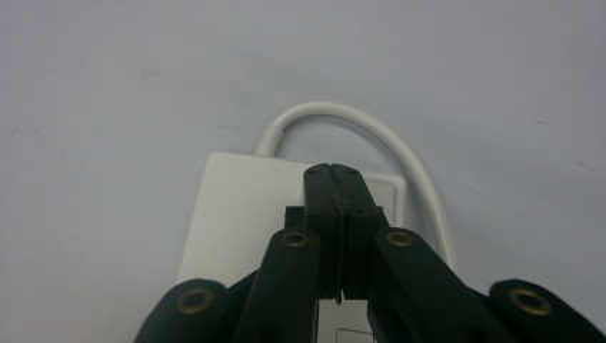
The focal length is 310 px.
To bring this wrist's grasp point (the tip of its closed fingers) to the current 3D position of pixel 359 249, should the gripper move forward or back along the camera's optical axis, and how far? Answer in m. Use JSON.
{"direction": "back", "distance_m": 0.038}

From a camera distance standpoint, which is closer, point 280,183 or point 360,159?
point 280,183

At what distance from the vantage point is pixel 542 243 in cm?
14.2

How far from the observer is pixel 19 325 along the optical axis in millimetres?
133

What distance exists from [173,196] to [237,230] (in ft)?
0.16

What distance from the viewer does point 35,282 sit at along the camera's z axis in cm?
13.9

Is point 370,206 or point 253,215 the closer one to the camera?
point 370,206

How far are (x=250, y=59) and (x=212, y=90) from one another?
0.092 ft

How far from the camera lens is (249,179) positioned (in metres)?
0.13

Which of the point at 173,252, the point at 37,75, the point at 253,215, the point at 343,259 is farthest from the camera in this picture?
the point at 37,75

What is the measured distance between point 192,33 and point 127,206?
0.340ft

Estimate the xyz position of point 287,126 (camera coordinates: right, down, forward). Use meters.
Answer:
(-0.007, -0.023, 0.159)

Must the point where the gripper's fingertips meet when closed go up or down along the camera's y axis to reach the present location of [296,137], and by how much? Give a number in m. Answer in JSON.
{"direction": "up", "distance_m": 0.023}

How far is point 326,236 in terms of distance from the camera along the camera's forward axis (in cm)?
7.6

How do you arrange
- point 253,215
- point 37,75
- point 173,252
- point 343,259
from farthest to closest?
point 37,75
point 173,252
point 253,215
point 343,259

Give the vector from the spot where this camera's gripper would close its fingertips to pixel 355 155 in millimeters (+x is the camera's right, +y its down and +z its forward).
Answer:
(17, -15, 43)

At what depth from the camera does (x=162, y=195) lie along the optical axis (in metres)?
0.15

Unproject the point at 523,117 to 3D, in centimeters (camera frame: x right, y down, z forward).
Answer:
(11.6, -2.8, 16.1)

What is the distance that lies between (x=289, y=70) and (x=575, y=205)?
15.7cm

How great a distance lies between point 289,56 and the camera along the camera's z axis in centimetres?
17.4

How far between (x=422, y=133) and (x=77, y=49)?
0.648 feet

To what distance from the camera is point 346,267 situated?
0.08 metres

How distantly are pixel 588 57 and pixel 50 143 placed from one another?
0.962 feet

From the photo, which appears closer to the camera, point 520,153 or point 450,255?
point 450,255

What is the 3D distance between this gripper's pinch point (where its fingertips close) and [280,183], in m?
0.02

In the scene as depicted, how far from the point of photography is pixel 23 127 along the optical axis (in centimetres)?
16.2

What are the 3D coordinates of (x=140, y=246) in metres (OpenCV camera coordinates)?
(-0.075, 0.035, 0.143)
